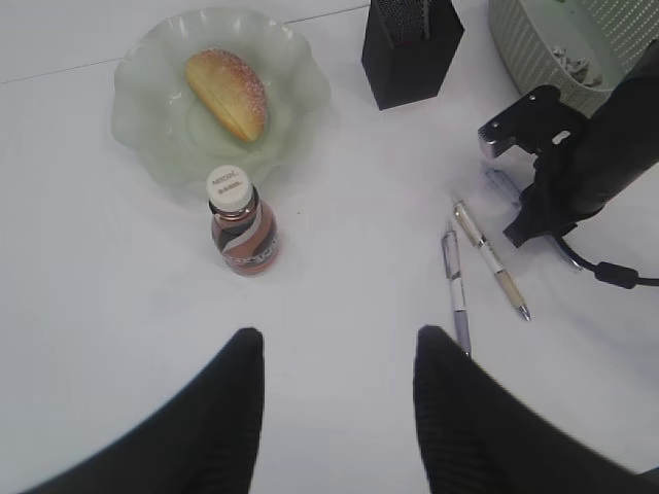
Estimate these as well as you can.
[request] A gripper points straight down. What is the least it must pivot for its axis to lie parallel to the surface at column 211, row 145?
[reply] roughly 86°
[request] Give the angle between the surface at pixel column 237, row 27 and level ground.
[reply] roughly 45°
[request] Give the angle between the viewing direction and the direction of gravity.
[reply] roughly 17°
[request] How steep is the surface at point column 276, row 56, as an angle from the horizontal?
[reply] roughly 54°
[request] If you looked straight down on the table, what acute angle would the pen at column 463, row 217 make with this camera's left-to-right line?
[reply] roughly 63°
